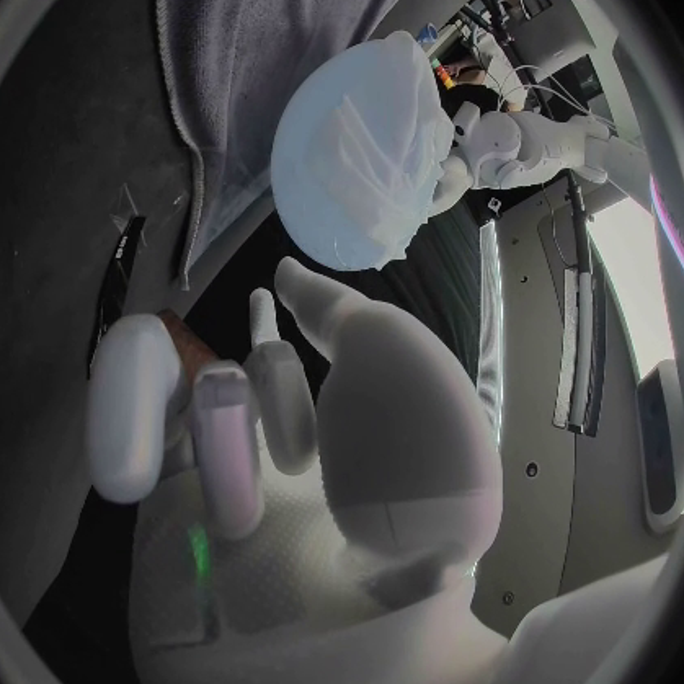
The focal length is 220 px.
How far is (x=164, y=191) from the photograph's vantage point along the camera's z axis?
0.349ft

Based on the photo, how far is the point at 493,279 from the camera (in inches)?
76.42

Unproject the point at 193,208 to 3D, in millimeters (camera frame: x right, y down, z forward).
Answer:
(-123, -92, 145)

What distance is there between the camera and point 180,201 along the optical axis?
12.9 cm

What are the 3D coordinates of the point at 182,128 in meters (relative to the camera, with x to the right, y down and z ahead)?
(-0.088, -0.099, 0.081)

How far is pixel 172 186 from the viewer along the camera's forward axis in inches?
4.38

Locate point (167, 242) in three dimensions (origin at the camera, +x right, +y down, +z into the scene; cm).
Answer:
(-14.9, -7.0, 14.4)

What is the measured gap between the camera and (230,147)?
0.464ft

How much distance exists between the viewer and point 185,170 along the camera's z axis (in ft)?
0.37

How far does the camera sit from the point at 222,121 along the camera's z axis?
0.309ft

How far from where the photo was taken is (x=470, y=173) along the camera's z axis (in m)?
0.28

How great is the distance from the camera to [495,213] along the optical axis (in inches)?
91.10
